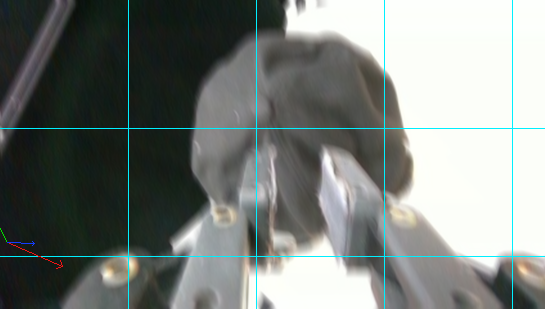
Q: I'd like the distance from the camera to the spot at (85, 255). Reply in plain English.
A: Its depth is about 1107mm.
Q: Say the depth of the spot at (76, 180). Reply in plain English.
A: Roughly 1023mm.
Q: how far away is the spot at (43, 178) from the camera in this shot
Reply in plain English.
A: The spot at (43, 178) sits about 965mm away.
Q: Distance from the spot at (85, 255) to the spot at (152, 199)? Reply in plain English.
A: Best guess: 324mm.
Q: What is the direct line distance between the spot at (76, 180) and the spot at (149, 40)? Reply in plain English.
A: Looks like 585mm.
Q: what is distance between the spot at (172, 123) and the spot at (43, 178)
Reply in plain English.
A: About 481mm apart.
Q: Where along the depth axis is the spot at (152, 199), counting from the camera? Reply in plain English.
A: Maybe 1191mm.
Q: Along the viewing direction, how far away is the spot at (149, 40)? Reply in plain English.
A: I'd say 1037mm.
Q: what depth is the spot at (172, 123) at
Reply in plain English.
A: Close to 1154mm.
